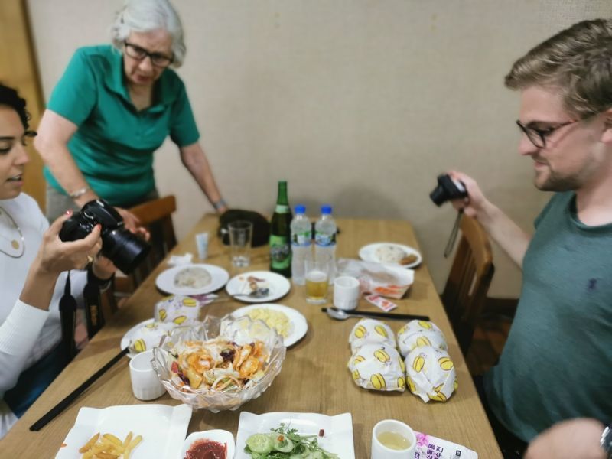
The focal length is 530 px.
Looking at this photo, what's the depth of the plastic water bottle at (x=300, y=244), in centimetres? about 141.9 cm
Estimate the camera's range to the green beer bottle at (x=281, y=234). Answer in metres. about 1.473 m
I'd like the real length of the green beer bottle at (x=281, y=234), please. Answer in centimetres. about 25.9 cm
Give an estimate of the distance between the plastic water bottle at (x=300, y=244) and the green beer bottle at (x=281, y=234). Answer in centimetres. about 8.0 cm
